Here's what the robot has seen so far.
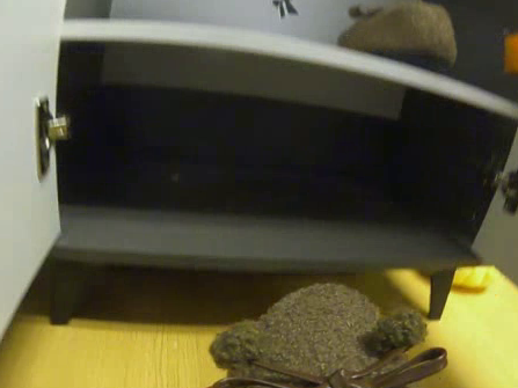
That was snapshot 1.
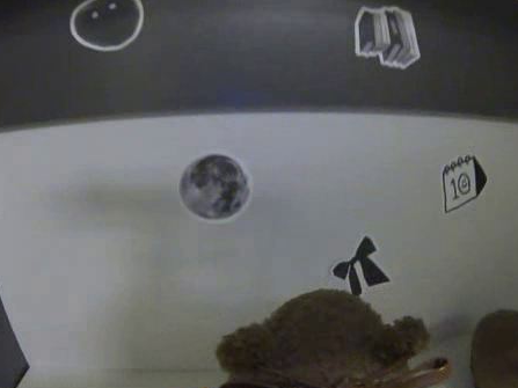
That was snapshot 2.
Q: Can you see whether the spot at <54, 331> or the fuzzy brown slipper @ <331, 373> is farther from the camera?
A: The spot at <54, 331>.
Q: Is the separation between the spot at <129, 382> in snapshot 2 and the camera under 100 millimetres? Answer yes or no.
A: No.
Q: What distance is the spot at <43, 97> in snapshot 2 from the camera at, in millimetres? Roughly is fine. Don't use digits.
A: One hundred eighty-nine millimetres.
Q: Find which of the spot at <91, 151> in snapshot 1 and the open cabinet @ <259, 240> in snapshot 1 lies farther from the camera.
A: The spot at <91, 151> in snapshot 1.
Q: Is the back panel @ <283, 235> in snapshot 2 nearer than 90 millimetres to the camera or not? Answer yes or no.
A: No.
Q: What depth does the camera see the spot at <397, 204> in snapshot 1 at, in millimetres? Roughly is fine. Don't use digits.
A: Five hundred ten millimetres.
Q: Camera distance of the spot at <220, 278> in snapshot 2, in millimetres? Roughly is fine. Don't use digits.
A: Two hundred thirty millimetres.
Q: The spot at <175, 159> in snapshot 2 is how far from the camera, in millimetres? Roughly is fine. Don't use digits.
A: Two hundred nine millimetres.
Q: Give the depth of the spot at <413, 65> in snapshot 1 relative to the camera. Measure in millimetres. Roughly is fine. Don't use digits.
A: Three hundred forty-one millimetres.
